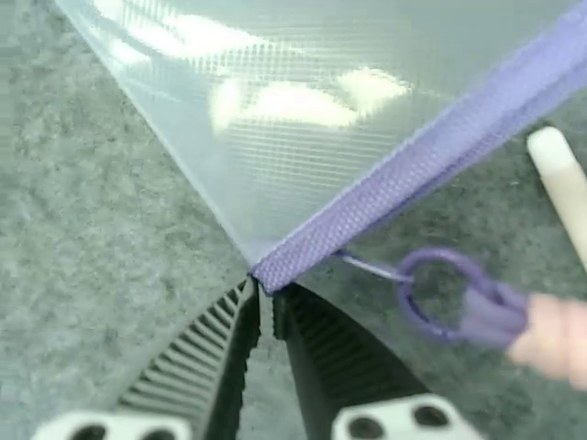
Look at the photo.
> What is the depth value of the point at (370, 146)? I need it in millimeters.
Approx. 151 millimeters
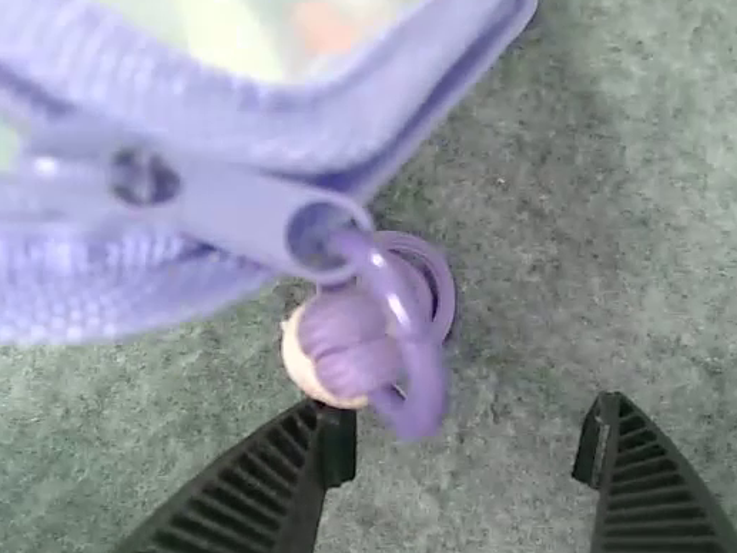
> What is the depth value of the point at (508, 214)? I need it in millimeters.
Approx. 202 millimeters
